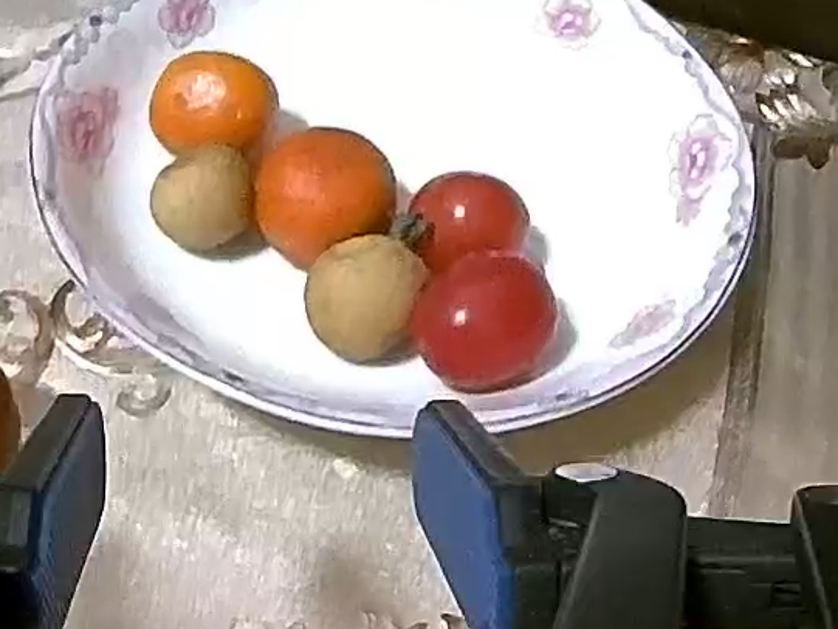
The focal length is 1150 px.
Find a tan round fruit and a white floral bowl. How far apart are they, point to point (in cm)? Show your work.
Tan round fruit: pixel (361, 288), depth ≈ 25.3 cm
White floral bowl: pixel (456, 44), depth ≈ 34.0 cm
Difference across the image ≈ 7.2 cm
Depth difference = 34.0 − 25.3 = 8.7 cm
Straight-line distance = √(difference across the image² + depth difference²) = √(7.2² + 8.7²) = 11.3 cm
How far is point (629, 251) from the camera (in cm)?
28.1
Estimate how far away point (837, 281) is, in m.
0.289
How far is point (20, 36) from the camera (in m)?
0.358
